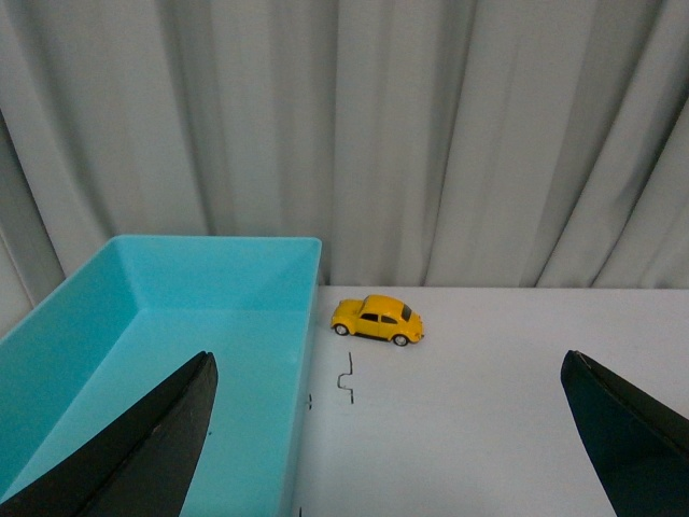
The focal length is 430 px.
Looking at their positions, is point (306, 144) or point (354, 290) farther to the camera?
point (354, 290)

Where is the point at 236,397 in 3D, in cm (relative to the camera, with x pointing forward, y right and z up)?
(41.9, -10.5, -13.0)

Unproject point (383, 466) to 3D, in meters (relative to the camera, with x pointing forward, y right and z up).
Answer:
(0.363, 0.034, -0.172)

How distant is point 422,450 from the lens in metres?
0.38

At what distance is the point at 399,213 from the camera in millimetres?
527

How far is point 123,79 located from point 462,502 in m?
0.51

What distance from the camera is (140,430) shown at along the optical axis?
72mm

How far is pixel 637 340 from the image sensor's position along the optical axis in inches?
19.80

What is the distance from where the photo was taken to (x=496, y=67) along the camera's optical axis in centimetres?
41.7

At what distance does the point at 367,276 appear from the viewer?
0.58m

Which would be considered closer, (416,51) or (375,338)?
(416,51)

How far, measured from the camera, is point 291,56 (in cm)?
43.1

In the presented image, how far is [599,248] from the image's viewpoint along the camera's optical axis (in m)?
0.55

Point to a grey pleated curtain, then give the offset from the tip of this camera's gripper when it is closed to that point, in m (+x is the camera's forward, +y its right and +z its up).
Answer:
[431, 141], offset (0.373, 0.087, 0.157)

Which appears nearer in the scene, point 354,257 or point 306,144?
point 306,144

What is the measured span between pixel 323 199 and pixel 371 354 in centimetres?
19.6

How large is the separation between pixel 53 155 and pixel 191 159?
0.483 feet

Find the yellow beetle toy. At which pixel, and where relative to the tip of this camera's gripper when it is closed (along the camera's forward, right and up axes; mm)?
(377, 319), offset (373, 28, -39)

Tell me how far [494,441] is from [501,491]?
1.90 inches

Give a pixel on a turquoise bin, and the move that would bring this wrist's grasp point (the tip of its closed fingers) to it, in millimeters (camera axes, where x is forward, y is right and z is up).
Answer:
[163,345], offset (381, -213, -69)
